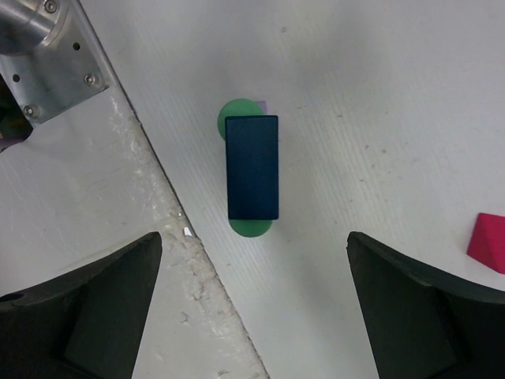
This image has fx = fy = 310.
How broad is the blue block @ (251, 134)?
2.9 cm.
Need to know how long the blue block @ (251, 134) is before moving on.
5.8 cm.
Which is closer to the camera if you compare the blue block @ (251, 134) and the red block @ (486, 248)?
The blue block.
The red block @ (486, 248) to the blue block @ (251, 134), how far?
23.3 cm.
